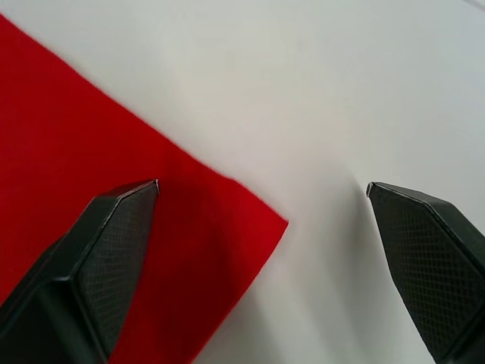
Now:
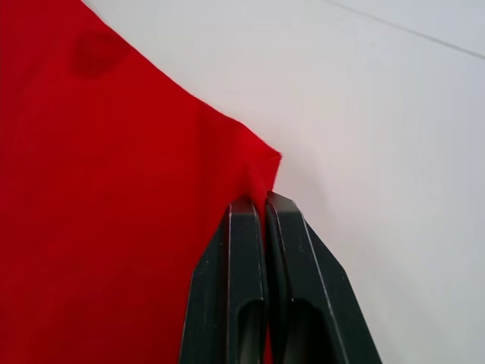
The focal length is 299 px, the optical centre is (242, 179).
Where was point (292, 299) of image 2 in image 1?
on the gripper
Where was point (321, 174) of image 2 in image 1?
[210, 148]
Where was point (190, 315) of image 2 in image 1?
on the gripper
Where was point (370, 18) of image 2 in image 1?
out of view
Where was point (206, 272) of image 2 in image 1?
on the gripper
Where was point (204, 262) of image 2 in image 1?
on the gripper
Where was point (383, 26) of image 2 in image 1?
out of view
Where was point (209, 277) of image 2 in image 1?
on the gripper
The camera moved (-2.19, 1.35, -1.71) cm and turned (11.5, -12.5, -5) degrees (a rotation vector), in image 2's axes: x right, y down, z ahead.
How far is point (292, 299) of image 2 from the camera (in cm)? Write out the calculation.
Match in image 1: it moves with the camera, so can't triangulate
Estimated depth ≈ 5.6 cm
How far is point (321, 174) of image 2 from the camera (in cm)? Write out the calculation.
Match in image 1: (210, 148)
Lens distortion: small
Corrected for the turn = (210, 148) rotated by (-11.5, 12.5, 5) degrees = (276, 209)
Parallax in x = 276 − 321 = -45 px
Pixels from centre = 276 − 242 = 34 px
Depth = (focal length × move right − pixels from centre × move ahead) / parallax = (299 × (-2.19) − 34 × (-1.71)) / (-45) = (-654.81 − (-58.14)) / (-45) = -596.67 / (-45) = 13.3 cm
